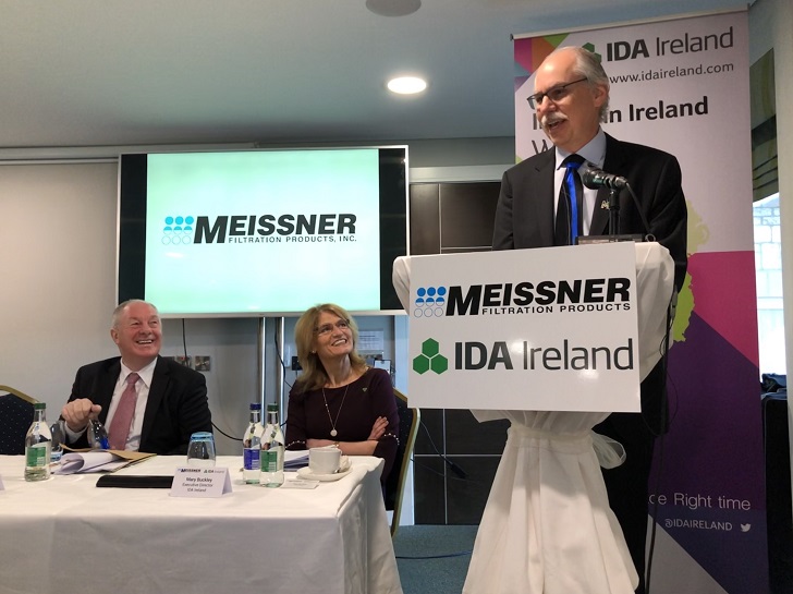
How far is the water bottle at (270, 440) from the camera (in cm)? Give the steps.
Edge pixels: (273, 404), (271, 487)
Physical size across the view: about 20.6 cm
Size in pixels = sqrt((273 - 271)^2 + (487 - 404)^2) = 83 px
Focal length: about 670 px
Depth = focal length * physical size / size in pixels = 670 * 20.6 / 83 = 166.3 cm
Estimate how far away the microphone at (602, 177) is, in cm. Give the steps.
Edge pixels: (580, 167), (625, 187)
Physical size across the view: about 10.7 cm
Size in pixels = sqrt((625 - 580)^2 + (187 - 167)^2) = 49 px
Depth = focal length * physical size / size in pixels = 670 * 10.7 / 49 = 146.3 cm
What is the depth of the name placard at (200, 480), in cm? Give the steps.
Edge pixels: (171, 483), (230, 482)
Physical size across the view: about 13.7 cm
Size in pixels = sqrt((230 - 171)^2 + (483 - 482)^2) = 59 px
Depth = focal length * physical size / size in pixels = 670 * 13.7 / 59 = 155.6 cm
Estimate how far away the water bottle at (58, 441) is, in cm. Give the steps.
Edge pixels: (57, 420), (58, 461)
Physical size across the view: about 12.6 cm
Size in pixels = sqrt((58 - 57)^2 + (461 - 420)^2) = 41 px
Depth = focal length * physical size / size in pixels = 670 * 12.6 / 41 = 205.9 cm
